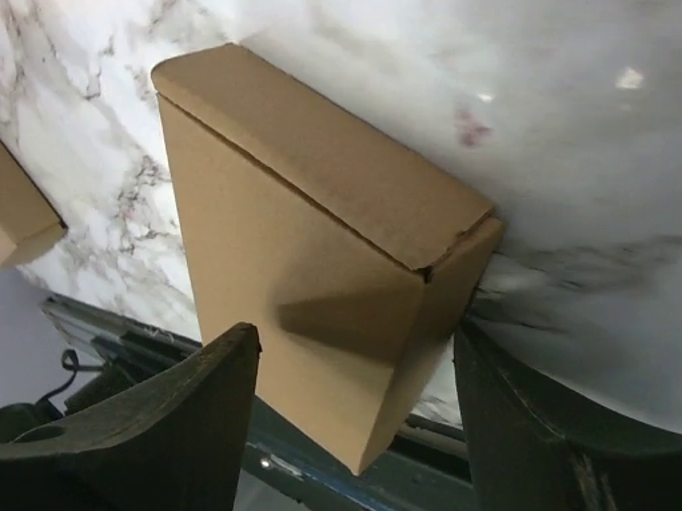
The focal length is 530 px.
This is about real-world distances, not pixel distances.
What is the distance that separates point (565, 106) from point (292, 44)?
0.068m

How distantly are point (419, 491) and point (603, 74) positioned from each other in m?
0.211

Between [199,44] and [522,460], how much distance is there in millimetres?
137

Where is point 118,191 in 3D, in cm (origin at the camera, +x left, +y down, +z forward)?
(11.0, -3.2, 26.7)

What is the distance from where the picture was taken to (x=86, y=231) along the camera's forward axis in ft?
1.149

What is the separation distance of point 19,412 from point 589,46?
502mm

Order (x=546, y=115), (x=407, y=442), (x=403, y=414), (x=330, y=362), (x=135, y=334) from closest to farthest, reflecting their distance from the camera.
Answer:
(x=546, y=115)
(x=330, y=362)
(x=403, y=414)
(x=407, y=442)
(x=135, y=334)

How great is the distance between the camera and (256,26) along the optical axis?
0.133m

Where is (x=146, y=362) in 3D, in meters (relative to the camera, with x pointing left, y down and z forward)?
(0.164, 0.090, 0.451)

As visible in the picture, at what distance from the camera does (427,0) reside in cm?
9.8

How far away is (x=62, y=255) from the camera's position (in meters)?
0.445

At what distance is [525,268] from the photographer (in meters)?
0.119

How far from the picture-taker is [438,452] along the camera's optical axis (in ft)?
0.711

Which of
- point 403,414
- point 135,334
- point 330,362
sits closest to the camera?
point 330,362

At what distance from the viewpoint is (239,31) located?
0.454 feet

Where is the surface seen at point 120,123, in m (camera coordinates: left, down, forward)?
(0.089, -0.054, 0.219)

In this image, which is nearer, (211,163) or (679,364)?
(679,364)

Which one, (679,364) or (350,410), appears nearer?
(679,364)

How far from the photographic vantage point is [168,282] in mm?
300

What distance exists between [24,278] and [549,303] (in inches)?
28.71

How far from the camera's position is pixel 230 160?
0.124m

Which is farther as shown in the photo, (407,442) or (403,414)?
(407,442)

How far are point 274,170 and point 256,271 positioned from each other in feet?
0.130
